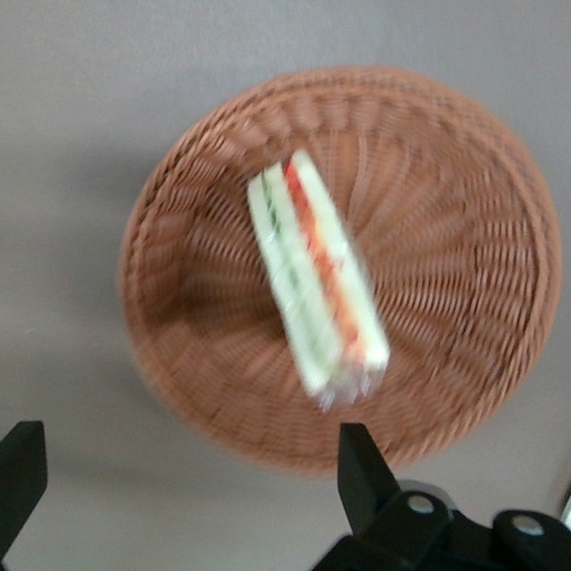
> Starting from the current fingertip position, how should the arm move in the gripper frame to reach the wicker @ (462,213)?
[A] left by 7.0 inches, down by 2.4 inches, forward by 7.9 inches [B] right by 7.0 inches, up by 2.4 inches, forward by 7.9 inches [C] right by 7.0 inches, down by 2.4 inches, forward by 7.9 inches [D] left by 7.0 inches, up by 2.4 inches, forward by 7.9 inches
B
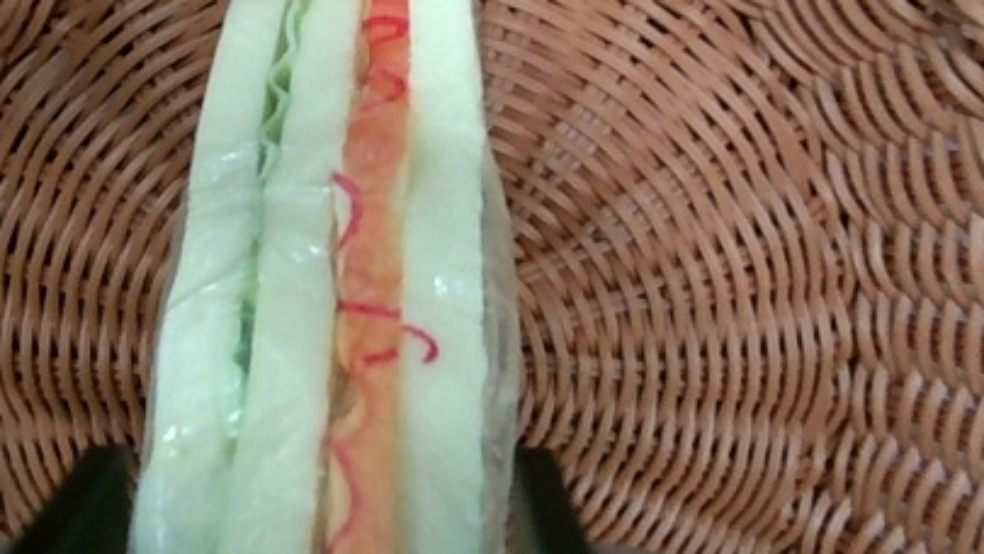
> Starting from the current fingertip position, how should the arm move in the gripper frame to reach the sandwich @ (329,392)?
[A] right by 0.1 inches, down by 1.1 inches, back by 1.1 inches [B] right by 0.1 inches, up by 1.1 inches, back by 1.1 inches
B
